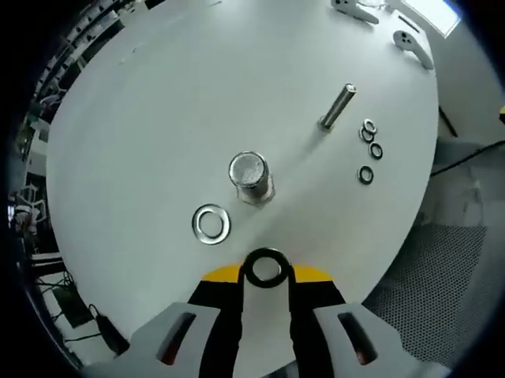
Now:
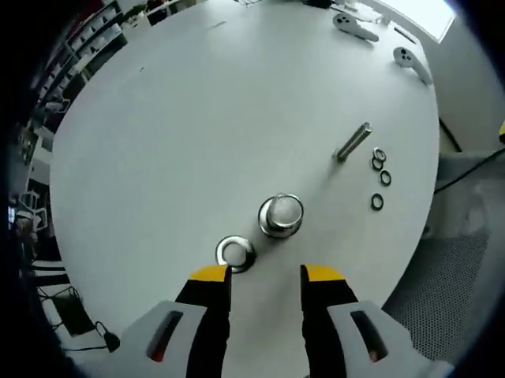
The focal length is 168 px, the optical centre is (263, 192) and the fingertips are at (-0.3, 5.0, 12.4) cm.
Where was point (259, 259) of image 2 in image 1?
[235, 228]
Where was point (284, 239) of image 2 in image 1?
[260, 206]
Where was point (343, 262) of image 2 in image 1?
[326, 238]
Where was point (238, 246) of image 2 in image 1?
[214, 216]
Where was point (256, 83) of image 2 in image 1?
[245, 57]
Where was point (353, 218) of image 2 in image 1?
[338, 190]
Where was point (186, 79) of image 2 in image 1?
[177, 58]
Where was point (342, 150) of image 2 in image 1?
[326, 117]
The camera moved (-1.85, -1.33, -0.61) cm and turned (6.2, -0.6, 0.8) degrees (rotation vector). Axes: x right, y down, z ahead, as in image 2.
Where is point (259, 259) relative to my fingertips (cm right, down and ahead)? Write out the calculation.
In image 1: (235, 228)
Lens distortion: too large to triangulate
Depth: about 14.3 cm
Right of the camera: about -0.3 cm
Down from the camera: about 6.1 cm
From the fingertips = (right, down, depth) - fingertips = (-0.3, 6.1, 14.3) - (-0.3, 5.0, 12.4) = (0.0, 1.1, 1.9) cm
Is that point where the fingertips would close? no
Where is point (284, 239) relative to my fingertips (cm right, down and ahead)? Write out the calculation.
In image 1: (260, 206)
Lens distortion: small
Without the rotation = (260, 206) rotated by (-6.2, 0.6, -0.8) degrees = (262, 225)
Parallax in x = 262 - 284 = -22 px
Pixels from centre = 262 - 263 = -1 px
Depth = (focal length * move right - pixels from centre * move ahead) / parallax = (168 * (-1.85) - (-1) * (-0.61)) / (-22) = (-310.8 - 0.61) / (-22) = -311.41 / (-22) = 14.2 cm
Right of the camera = (x - centre x) * depth / focal length = (284 - 263) * 14.2 / 168 = 1.8 cm
Down from the camera = (y - centre y) * depth / focal length = (239 - 192) * 14.2 / 168 = 4.0 cm
From the fingertips = (right, down, depth) - fingertips = (1.8, 4.0, 14.2) - (-0.3, 5.0, 12.4) = (2.1, -1.0, 1.8) cm
Is that point where the fingertips would close? no
